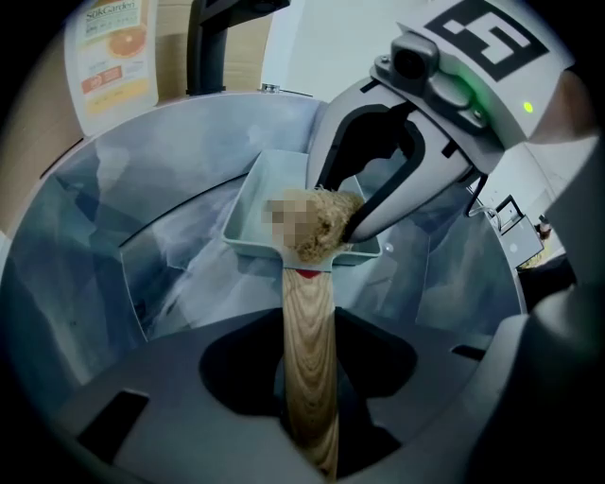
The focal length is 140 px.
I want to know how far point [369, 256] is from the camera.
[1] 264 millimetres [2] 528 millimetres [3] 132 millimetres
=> [3] 132 millimetres
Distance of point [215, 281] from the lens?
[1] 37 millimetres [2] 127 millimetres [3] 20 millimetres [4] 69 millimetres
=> [2] 127 millimetres
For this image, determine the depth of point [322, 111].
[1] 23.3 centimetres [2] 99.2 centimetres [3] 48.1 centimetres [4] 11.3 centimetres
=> [1] 23.3 centimetres
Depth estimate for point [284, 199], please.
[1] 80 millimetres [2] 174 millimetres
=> [1] 80 millimetres
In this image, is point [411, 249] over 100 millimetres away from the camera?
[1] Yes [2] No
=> [1] Yes
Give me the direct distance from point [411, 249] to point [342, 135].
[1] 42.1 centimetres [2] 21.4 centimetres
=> [2] 21.4 centimetres
